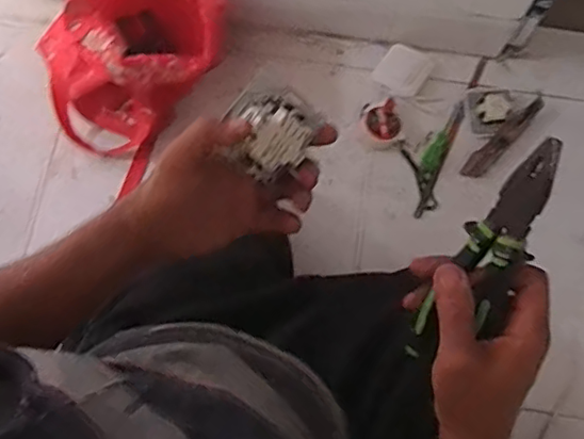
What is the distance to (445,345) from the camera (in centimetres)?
39.3

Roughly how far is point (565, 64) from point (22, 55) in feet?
2.891

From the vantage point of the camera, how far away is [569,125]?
3.190ft

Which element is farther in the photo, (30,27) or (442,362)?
(30,27)

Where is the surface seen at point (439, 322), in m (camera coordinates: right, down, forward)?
(0.095, 0.066, 0.396)

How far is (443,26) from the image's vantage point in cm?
100.5

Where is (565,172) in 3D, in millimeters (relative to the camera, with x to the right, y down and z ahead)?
(429, -74, 965)

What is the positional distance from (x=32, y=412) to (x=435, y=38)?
36.15 inches

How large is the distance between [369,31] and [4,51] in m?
0.608

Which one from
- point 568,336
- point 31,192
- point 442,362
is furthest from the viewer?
point 31,192

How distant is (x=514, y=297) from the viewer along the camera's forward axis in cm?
40.2

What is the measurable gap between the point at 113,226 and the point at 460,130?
659mm

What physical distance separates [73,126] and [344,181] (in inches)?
17.12

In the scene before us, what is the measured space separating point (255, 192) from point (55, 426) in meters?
0.262

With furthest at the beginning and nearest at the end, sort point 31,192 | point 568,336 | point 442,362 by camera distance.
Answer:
1. point 31,192
2. point 568,336
3. point 442,362

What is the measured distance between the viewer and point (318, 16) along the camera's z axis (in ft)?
3.543

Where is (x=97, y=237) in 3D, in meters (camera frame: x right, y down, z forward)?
(-0.141, 0.013, 0.445)

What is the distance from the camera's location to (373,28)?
3.463ft

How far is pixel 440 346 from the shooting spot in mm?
395

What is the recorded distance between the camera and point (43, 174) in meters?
0.955

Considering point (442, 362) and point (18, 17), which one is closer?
point (442, 362)

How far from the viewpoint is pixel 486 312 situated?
1.309 ft

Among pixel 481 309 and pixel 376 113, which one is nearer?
pixel 481 309
